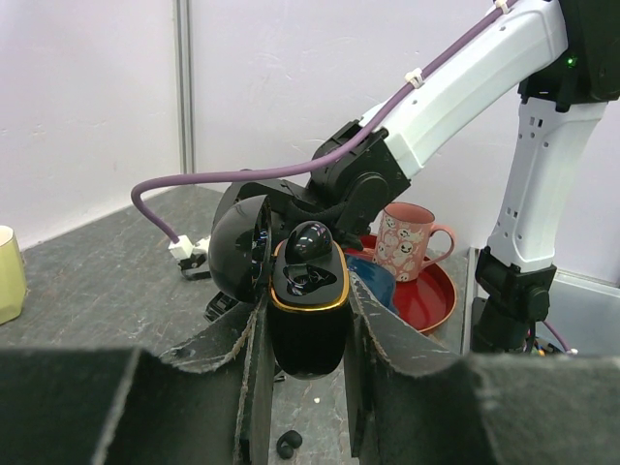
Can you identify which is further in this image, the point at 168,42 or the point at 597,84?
the point at 168,42

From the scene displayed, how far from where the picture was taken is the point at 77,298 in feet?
1.759

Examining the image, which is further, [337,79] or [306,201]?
[337,79]

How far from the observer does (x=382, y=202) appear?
319 mm

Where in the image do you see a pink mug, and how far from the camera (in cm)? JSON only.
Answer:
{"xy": [412, 240], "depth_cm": 61.6}

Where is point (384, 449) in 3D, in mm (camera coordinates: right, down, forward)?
(12, 38, 67)

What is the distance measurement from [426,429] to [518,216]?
0.446 meters

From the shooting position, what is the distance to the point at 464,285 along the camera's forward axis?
0.684 metres

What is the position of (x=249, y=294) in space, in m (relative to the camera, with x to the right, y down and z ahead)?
(-0.022, 0.020, 0.126)

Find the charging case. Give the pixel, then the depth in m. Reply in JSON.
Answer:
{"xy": [308, 325], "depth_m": 0.116}

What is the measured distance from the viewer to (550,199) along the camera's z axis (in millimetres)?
412

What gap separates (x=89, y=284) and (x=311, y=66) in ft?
1.924

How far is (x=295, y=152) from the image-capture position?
880 millimetres

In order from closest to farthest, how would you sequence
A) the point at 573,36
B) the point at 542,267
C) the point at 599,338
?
1. the point at 573,36
2. the point at 542,267
3. the point at 599,338

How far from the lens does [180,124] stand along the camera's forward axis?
945mm

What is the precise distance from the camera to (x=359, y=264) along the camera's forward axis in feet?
2.067

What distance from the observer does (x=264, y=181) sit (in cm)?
31.3

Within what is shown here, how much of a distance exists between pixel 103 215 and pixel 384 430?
849mm

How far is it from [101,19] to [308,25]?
1.269 ft
